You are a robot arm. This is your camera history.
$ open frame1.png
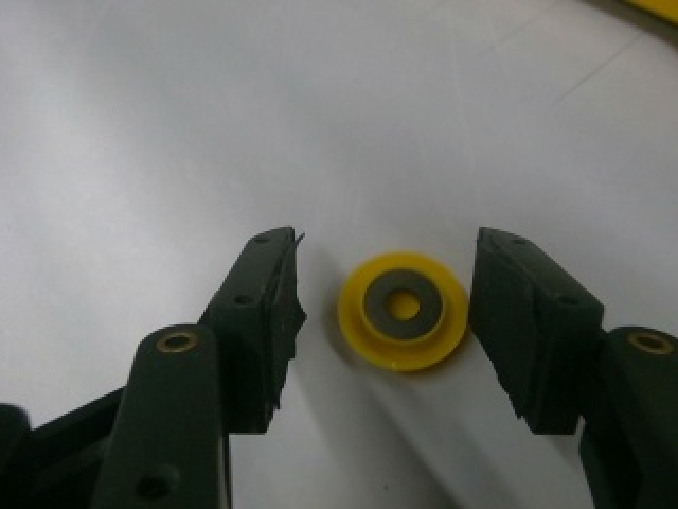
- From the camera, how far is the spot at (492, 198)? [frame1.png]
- 5.0 inches
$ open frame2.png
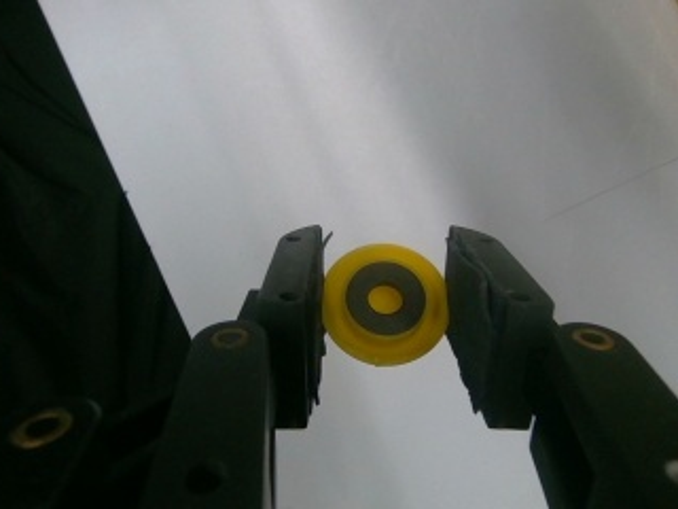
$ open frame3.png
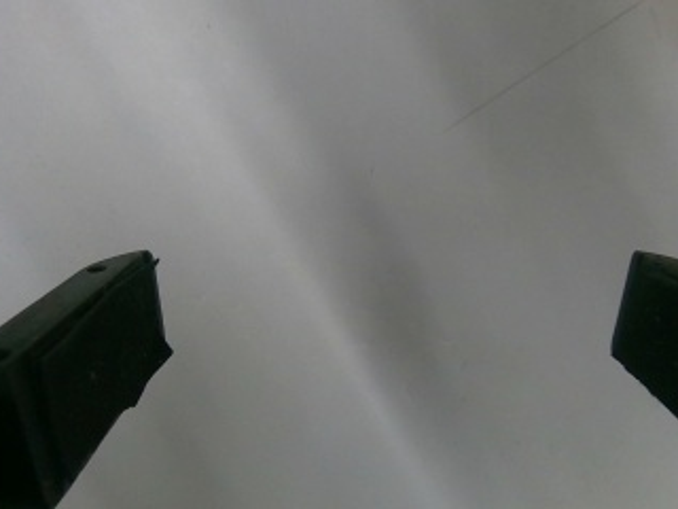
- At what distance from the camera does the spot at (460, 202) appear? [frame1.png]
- 5.0 inches
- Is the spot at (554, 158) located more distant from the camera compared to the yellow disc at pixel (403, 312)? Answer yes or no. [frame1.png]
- yes
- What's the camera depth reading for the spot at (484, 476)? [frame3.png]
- 7.1 inches
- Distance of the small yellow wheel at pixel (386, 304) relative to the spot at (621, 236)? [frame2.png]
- 7.7 inches
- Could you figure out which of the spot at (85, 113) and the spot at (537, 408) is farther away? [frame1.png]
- the spot at (85, 113)
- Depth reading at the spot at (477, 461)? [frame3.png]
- 7.1 inches
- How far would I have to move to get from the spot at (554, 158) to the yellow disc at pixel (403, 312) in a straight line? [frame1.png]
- 2.6 inches
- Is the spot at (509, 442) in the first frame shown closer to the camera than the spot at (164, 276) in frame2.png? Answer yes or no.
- yes
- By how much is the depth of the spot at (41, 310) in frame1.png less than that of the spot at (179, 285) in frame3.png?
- 2.0 inches
